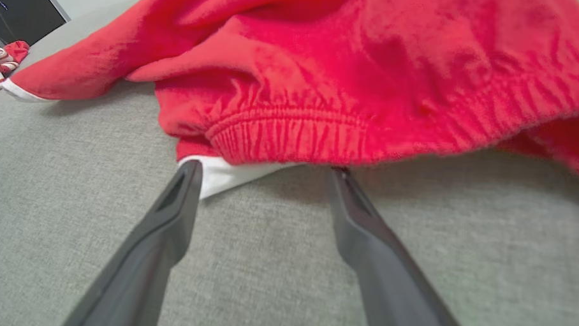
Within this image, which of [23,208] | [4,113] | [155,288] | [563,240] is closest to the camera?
[155,288]

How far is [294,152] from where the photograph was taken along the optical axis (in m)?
0.113

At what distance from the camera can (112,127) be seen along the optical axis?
0.196 metres

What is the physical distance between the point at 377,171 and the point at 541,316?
0.206 ft

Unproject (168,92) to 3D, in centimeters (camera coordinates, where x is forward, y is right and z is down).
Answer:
(17.9, -7.2, -4.2)

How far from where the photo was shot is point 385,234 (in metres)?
0.079

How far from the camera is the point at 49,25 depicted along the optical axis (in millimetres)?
1586

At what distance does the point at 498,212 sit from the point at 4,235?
0.806 feet

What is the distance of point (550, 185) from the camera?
0.103m

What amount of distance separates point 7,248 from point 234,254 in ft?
0.480

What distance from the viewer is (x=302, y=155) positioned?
11.3 centimetres

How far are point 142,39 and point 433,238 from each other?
19.2 centimetres

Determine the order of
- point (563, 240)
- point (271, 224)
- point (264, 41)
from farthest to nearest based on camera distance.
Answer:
point (264, 41), point (271, 224), point (563, 240)

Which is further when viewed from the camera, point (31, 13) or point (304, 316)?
point (31, 13)

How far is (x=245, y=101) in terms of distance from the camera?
12.7 cm

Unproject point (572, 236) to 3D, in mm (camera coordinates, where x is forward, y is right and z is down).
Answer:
(93, 82, 21)

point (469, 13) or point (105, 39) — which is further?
point (105, 39)

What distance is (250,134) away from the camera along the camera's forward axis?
0.121 m

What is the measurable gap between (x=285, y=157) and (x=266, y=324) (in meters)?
0.056

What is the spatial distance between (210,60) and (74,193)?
0.366 ft

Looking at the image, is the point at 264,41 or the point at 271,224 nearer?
the point at 271,224

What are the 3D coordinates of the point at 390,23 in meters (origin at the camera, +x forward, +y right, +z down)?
(0.109, 0.035, -0.049)

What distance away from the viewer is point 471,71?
0.096 m
